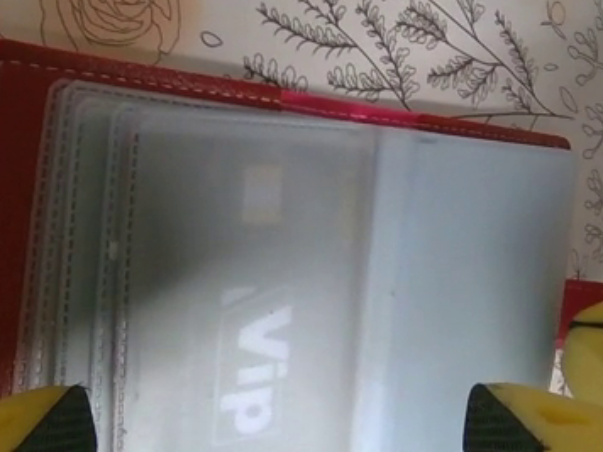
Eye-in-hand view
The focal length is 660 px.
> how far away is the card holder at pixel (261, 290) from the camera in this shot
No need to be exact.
about 13cm
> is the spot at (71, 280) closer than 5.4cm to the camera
no
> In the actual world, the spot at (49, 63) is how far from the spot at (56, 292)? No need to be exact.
about 4cm
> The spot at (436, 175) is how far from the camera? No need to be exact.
about 15cm
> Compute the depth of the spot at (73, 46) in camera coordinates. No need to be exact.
about 11cm
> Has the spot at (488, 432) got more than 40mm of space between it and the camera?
yes
